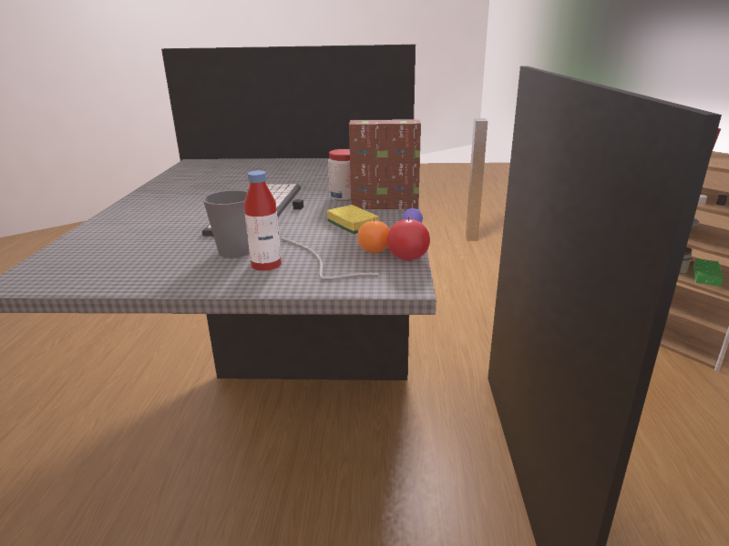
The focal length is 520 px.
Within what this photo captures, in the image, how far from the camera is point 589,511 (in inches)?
41.56

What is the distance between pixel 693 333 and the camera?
2367mm

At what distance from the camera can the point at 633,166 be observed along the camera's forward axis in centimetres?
86.7

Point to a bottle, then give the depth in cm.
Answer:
[261,224], 88.2 cm

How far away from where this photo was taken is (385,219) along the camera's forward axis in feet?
3.797

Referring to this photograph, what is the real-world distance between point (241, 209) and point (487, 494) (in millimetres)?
1190

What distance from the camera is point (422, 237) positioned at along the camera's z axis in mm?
912

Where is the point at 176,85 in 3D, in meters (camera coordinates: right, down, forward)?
(-0.602, -0.602, 1.650)

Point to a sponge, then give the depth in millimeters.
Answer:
(350, 217), 1093 millimeters

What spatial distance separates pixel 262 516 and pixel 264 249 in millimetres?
993

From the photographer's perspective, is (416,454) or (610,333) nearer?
(610,333)

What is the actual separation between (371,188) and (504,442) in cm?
108.0

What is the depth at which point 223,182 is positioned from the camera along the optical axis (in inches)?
57.90

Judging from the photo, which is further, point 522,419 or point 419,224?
point 522,419

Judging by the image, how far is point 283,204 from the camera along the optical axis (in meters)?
1.229

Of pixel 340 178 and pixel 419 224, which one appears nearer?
pixel 419 224

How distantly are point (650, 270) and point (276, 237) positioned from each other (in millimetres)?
616

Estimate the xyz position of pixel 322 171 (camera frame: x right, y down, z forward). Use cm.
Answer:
(-12.9, -30.9, 156.7)

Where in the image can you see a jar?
[339,175]

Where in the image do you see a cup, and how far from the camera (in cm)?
(228, 222), 93.4 cm

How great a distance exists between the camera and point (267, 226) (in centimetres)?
88.7
